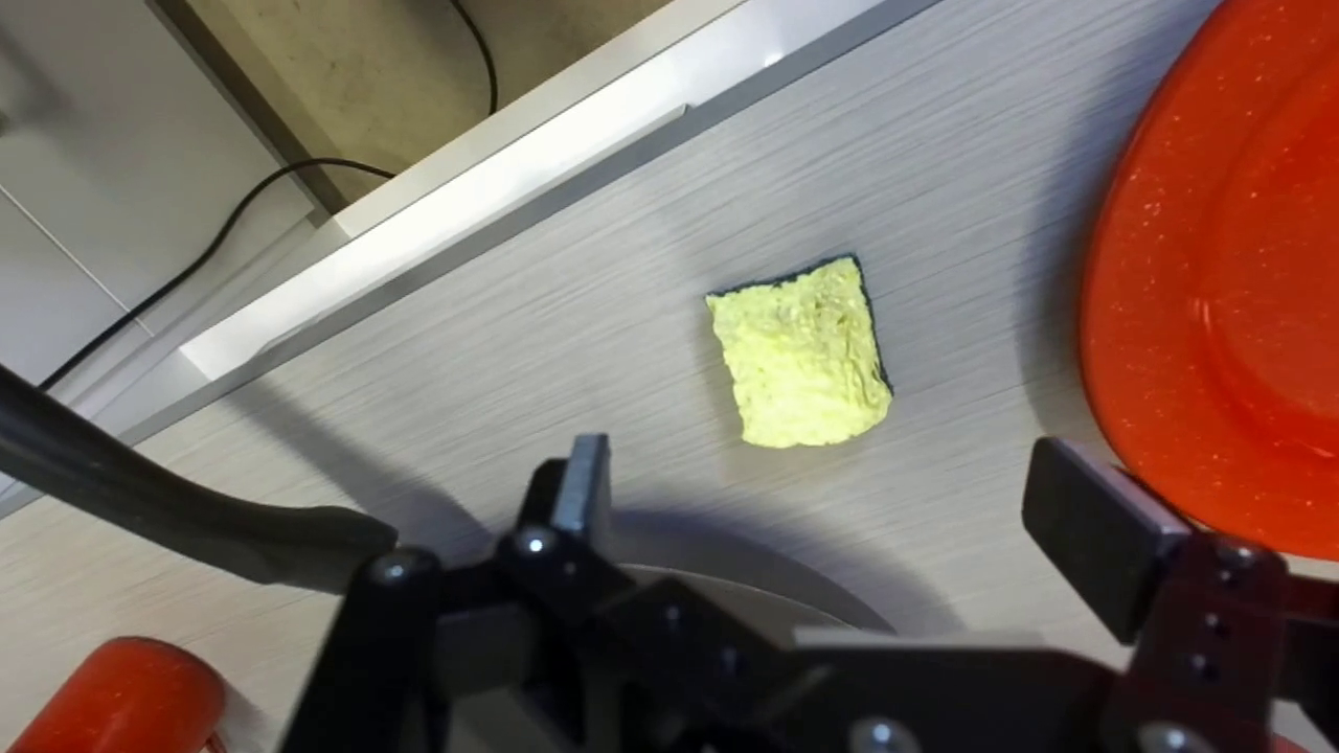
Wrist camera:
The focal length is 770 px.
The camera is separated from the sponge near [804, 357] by 0.263 metres.
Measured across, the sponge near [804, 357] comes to 0.051 metres.
